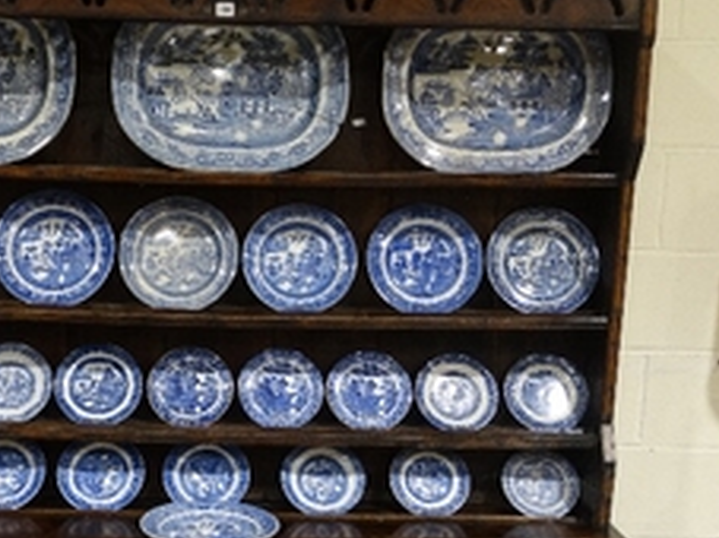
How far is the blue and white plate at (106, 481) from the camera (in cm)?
225.6
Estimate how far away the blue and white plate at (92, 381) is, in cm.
224.6
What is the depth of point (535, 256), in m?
2.207
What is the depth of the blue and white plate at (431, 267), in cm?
220.9
